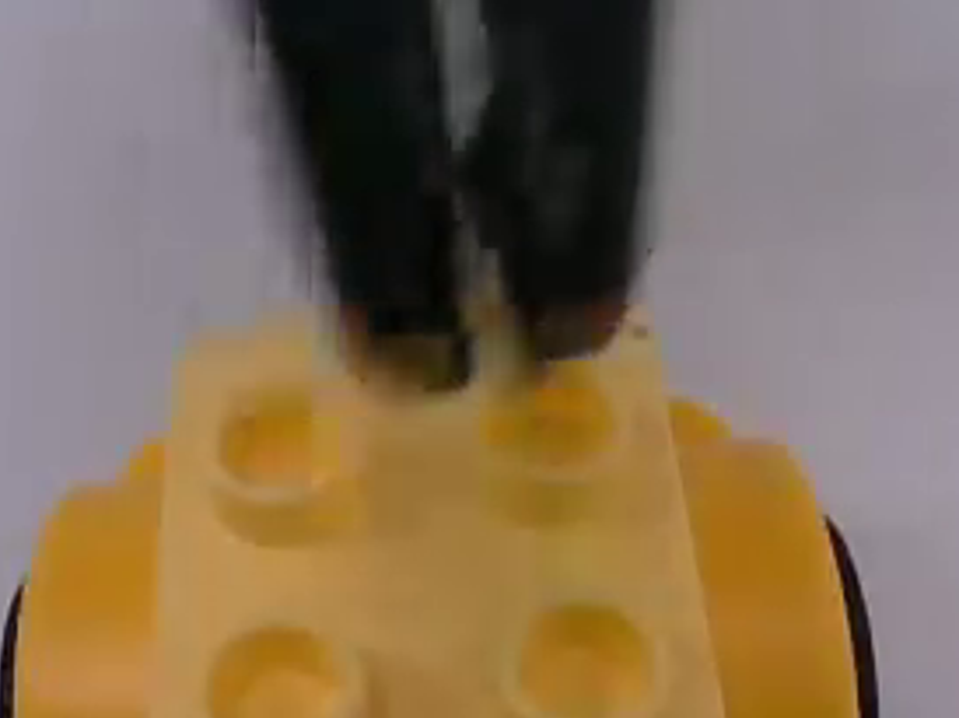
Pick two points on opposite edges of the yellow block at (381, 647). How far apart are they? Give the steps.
Physical size ≈ 3.2 cm
Edges: (159, 647), (712, 647)
Size in pixels = 712 - 159 = 553 px
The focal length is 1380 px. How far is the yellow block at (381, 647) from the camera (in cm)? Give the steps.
Distance from the camera = focal length · physical size / size in pixels = 1380 · 3.2 / 553 = 8.0 cm
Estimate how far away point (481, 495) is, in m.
0.08
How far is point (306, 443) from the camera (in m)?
0.09
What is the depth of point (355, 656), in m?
0.08
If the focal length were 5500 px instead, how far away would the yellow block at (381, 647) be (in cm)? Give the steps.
Distance from the camera = focal length · physical size / size in pixels = 5500 · 3.2 / 553 = 31.8 cm
